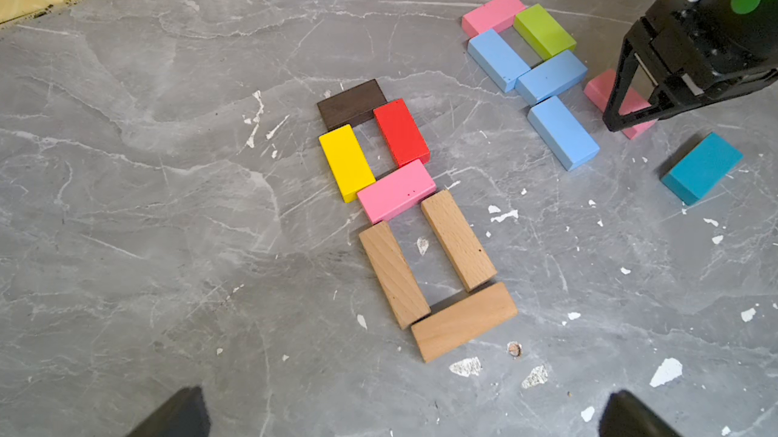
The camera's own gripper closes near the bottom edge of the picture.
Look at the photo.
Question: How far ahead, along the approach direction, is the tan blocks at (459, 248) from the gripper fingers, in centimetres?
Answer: 19.2 centimetres

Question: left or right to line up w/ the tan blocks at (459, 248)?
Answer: Right

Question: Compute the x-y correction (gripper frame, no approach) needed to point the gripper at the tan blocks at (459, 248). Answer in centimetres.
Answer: Right: 4.8 centimetres and down: 9.5 centimetres

